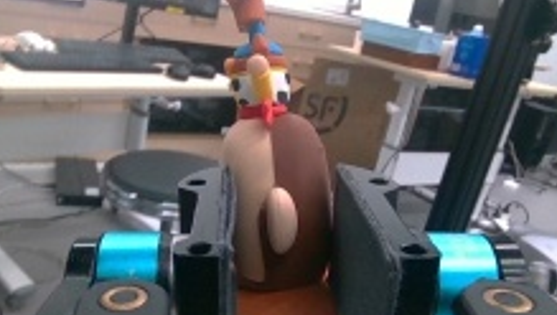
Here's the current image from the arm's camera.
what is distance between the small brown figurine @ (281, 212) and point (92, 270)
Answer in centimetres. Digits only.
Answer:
4
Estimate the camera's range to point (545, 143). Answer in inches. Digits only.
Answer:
162
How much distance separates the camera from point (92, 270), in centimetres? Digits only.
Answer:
9
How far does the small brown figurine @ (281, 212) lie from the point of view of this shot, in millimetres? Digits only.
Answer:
115
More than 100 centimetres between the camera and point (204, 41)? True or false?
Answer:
true
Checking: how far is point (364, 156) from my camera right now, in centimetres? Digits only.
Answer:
293
